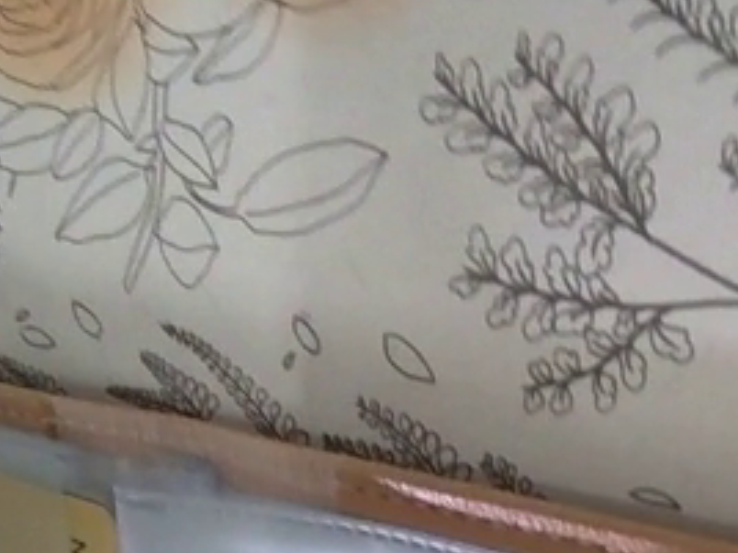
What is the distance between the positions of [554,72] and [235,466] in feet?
0.183

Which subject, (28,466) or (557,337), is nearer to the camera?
(557,337)

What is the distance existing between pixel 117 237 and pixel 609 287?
64 mm

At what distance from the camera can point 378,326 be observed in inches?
4.42

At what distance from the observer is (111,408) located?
136mm

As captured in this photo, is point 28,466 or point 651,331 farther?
point 28,466

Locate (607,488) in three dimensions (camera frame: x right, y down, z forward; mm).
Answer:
(22, 20, 98)

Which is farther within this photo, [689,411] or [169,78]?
[169,78]

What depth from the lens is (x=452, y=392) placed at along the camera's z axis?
0.108 meters

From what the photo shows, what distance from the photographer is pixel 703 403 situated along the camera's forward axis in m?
0.091

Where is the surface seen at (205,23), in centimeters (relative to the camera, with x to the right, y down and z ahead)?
(-1.7, -2.6, 12.1)

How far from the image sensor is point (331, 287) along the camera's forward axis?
11.5 cm

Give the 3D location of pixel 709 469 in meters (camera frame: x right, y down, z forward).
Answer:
(0.030, 0.017, 0.092)

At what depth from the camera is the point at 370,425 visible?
0.376ft

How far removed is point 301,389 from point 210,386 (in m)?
0.014

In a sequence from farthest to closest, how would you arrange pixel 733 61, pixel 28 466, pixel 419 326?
pixel 28 466, pixel 419 326, pixel 733 61

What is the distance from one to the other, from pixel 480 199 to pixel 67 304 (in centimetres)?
6.2

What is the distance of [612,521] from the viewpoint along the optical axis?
9.6 cm

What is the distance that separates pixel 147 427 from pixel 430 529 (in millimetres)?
41

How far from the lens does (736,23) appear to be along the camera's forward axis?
0.086 meters

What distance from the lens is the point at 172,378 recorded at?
5.18 inches

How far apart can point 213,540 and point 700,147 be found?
69 mm

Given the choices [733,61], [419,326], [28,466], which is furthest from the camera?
[28,466]
